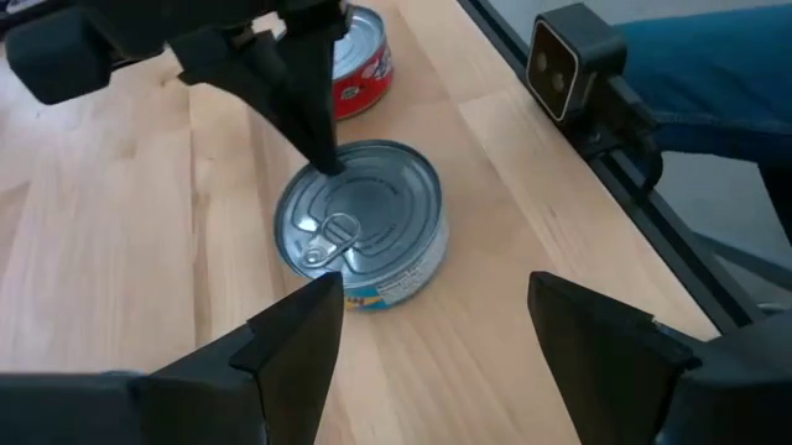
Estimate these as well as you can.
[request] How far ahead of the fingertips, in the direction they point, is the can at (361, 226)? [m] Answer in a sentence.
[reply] The approach depth from the fingertips to the can at (361, 226) is about 0.081 m.
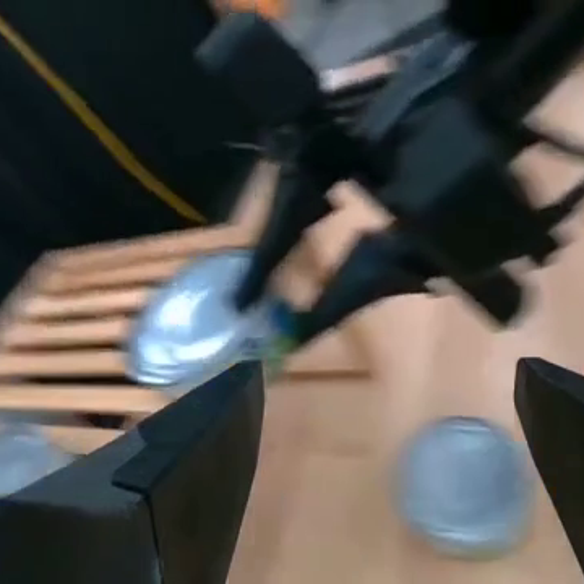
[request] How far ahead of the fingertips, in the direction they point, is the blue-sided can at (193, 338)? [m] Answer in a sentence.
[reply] The approach depth from the fingertips to the blue-sided can at (193, 338) is about 0.138 m.
